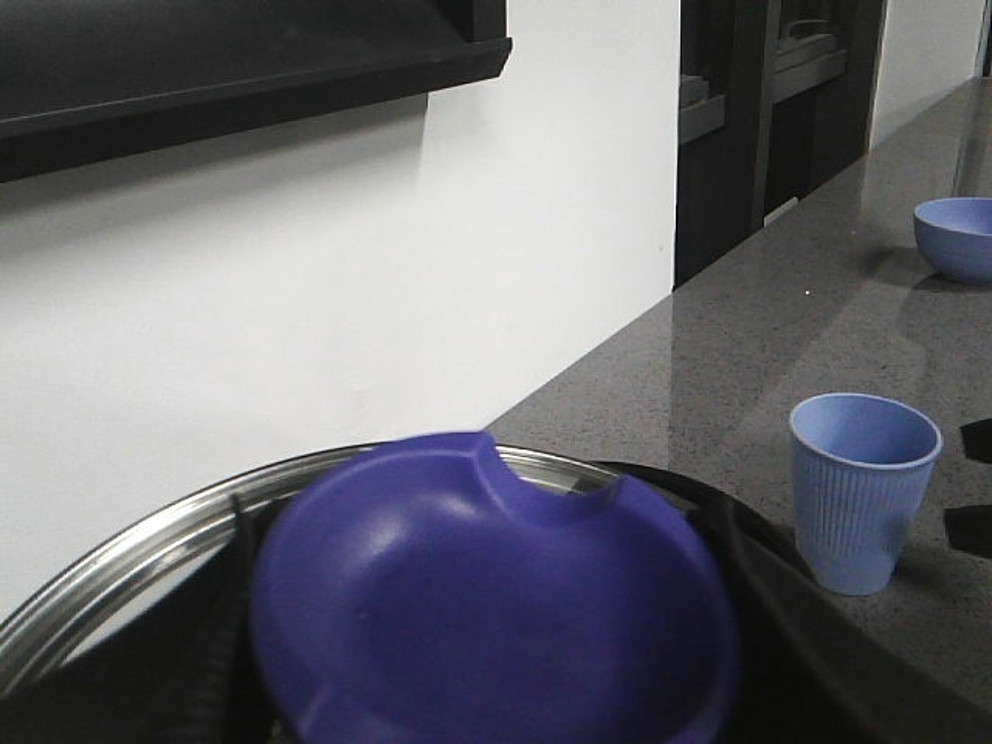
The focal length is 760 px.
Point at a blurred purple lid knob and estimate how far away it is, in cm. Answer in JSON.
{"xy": [489, 603], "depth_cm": 8.6}
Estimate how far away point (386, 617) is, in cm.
8.3
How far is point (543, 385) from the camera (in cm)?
73.6
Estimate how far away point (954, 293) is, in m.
0.847
